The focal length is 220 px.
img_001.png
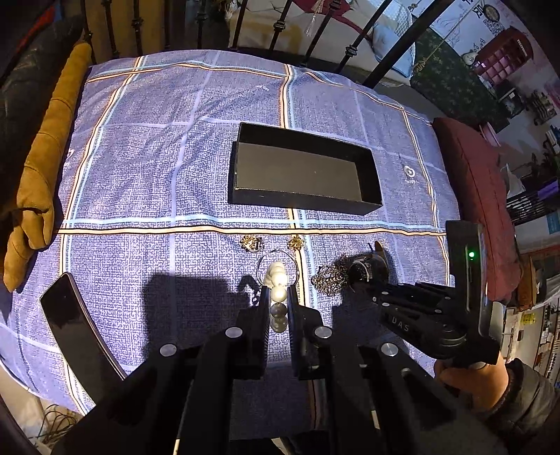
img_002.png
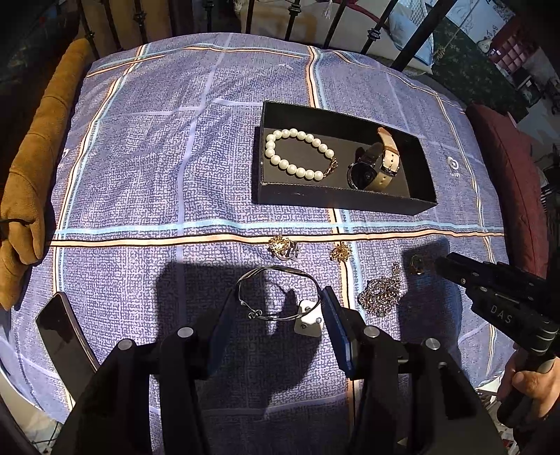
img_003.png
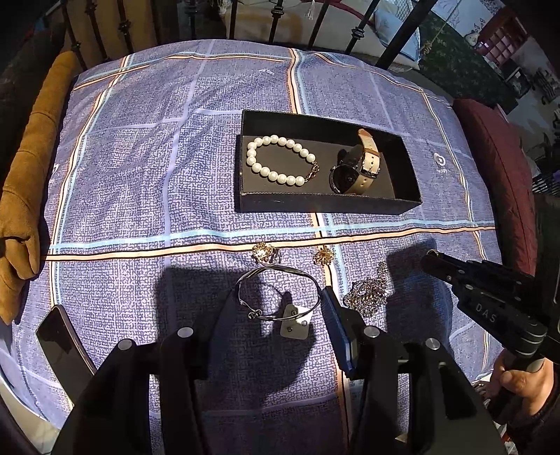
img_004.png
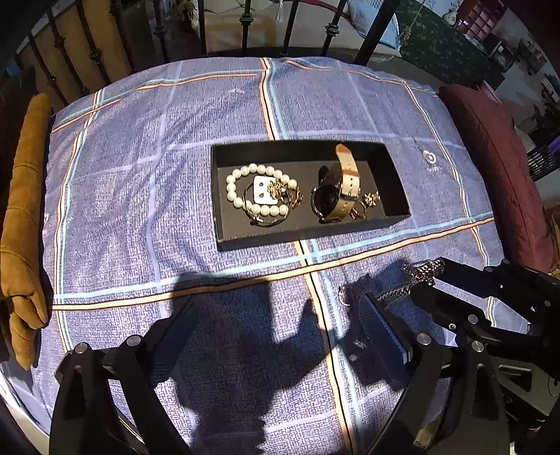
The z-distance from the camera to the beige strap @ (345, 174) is 17.8 cm.
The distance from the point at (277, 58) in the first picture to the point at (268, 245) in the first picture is 113.3 cm.
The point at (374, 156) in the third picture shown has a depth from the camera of 18.1 cm.
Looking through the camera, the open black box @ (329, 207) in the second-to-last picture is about 20.9 cm away.
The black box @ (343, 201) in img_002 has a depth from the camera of 19.8 cm.
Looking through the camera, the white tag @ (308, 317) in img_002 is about 17.6 cm away.
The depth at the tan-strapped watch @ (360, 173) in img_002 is 22.3 cm.
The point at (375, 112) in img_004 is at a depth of 29.2 cm.
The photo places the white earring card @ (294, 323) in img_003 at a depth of 18.0 cm.
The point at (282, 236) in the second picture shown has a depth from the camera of 19.5 cm.
